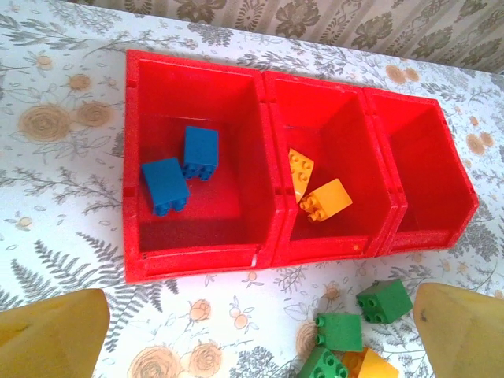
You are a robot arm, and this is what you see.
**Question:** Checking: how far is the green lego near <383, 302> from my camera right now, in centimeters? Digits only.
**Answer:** 30

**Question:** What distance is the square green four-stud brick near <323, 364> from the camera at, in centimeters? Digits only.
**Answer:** 27

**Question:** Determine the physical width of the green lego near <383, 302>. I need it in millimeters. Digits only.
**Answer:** 49

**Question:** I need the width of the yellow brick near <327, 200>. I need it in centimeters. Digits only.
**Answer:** 3

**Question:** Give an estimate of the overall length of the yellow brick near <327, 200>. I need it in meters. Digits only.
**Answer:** 0.05

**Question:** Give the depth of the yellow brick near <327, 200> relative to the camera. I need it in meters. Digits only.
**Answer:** 0.32

